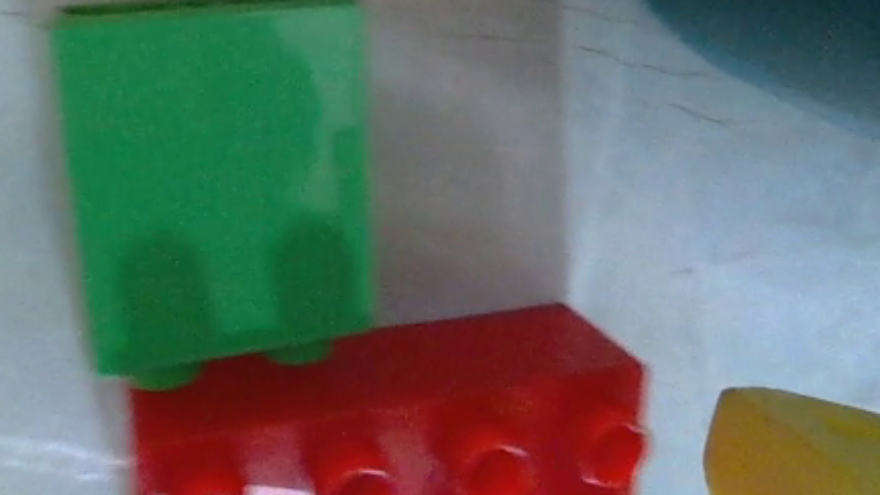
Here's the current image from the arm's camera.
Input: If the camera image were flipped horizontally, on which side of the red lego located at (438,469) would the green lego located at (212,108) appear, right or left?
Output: right
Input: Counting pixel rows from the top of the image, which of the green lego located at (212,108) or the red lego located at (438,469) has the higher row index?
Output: the red lego
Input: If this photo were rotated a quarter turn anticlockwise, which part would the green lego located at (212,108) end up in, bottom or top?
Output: bottom
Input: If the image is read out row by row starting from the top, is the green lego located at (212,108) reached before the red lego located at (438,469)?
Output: yes
